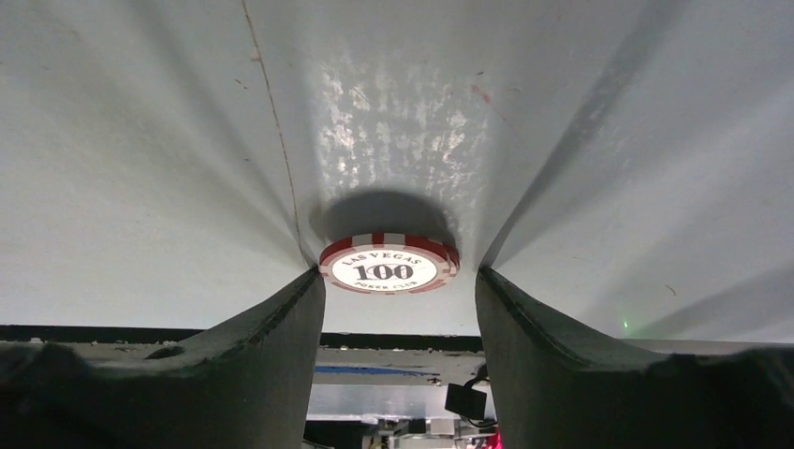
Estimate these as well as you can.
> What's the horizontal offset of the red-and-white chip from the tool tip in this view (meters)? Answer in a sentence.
I'd say 0.003 m left.
